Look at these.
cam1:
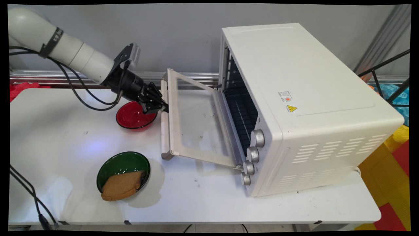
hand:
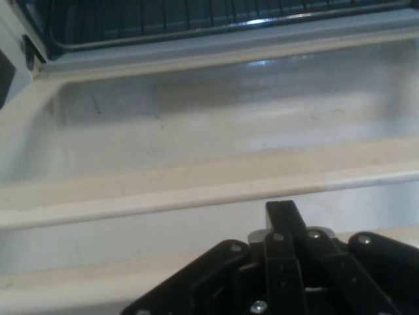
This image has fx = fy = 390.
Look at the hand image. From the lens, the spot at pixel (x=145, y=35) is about 42.1 centimetres away.
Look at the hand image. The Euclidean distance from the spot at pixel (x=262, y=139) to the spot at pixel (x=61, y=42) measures 22.4 centimetres.
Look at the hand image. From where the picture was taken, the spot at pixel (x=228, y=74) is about 41.6 centimetres away.
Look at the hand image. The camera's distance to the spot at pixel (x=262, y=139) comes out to 38.1 centimetres.
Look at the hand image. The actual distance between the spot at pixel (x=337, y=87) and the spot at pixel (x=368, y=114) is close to 4.0 centimetres.
